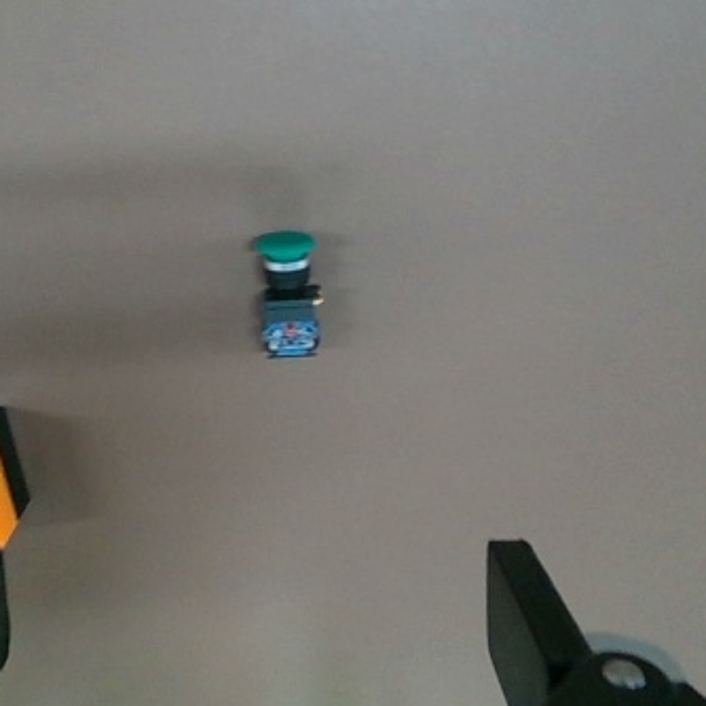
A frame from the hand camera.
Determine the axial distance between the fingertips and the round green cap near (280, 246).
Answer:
Roughly 37.2 cm.
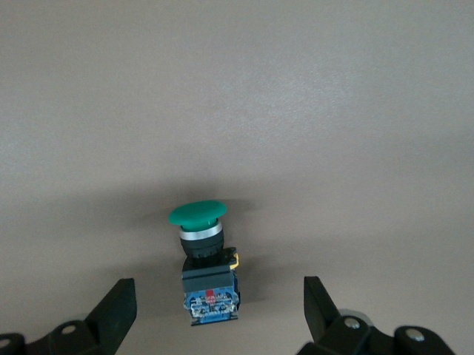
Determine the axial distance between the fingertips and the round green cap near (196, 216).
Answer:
Roughly 3.2 cm.
